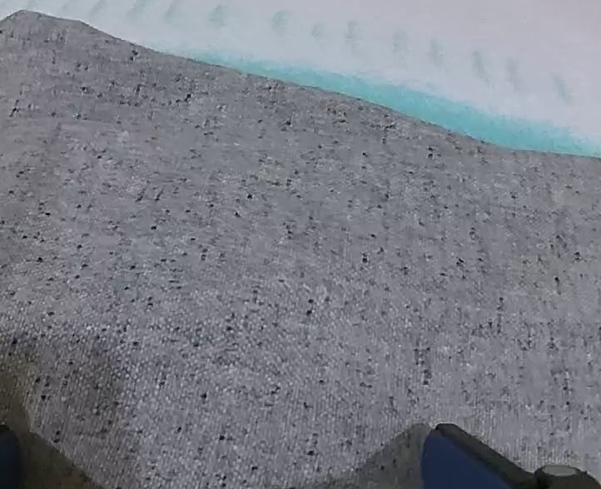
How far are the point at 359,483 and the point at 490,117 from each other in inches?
6.49

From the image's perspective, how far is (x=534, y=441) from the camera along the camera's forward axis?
6.07 inches

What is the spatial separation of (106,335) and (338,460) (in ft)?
0.217

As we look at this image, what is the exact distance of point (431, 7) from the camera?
297mm

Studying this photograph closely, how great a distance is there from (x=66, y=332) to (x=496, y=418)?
0.115m

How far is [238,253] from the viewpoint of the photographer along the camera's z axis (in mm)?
176

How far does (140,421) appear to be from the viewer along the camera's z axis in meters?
0.140

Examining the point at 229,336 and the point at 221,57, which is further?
the point at 221,57

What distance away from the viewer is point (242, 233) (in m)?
0.181

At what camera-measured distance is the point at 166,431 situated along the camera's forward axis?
140 mm

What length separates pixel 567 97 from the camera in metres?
0.262

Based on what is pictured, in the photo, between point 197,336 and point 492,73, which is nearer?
point 197,336

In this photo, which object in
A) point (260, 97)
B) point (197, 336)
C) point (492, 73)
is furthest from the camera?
point (492, 73)

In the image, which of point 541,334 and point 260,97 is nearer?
point 541,334

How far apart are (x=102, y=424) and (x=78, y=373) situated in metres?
0.015

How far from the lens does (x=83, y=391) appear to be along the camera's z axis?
142 mm

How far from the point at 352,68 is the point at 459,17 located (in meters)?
0.083

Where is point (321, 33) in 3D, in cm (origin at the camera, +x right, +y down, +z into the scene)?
(1.1, -9.4, 27.0)

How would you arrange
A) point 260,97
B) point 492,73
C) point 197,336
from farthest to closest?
point 492,73 → point 260,97 → point 197,336

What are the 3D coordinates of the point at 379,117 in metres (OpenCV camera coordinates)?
(0.029, -0.045, 0.220)

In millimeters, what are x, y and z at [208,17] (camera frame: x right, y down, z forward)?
(-40, -104, 271)

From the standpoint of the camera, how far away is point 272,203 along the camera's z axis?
18.9 centimetres
